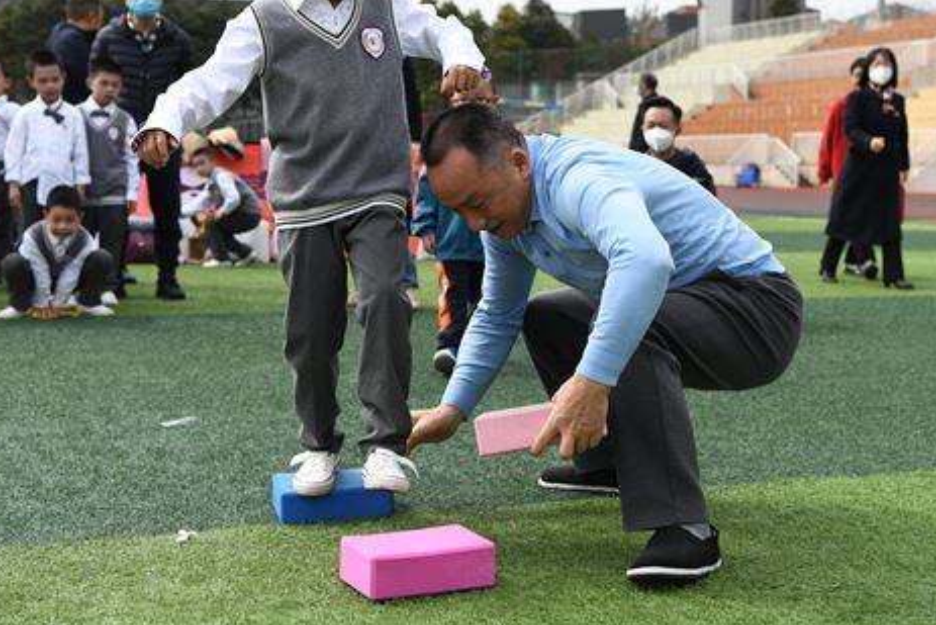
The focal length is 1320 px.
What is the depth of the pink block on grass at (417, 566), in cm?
283.9
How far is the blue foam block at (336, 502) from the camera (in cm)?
350.8
